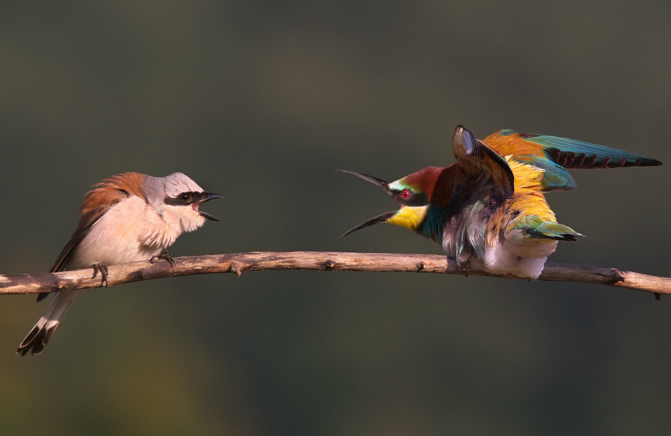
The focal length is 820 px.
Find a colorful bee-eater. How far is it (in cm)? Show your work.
Position in the image: (495, 196)
Opposite edges: (345, 233), (659, 162)
Size in pixels = √((659 - 345)² + (233 - 162)²) = 322 px
True size ≈ 19.7 cm
Depth = focal length · true size / size in pixels = 820 · 19.7 / 322 = 50.2 cm
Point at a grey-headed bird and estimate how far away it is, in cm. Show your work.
Position in the image: (122, 233)
Opposite edges: (16, 350), (187, 177)
Size in pixels = √((187 - 16)² + (350 - 177)²) = 243 px
True size ≈ 16.1 cm
Depth = focal length · true size / size in pixels = 820 · 16.1 / 243 = 54.3 cm
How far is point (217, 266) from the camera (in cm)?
46.1
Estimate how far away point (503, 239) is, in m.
0.476
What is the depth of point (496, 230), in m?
0.482
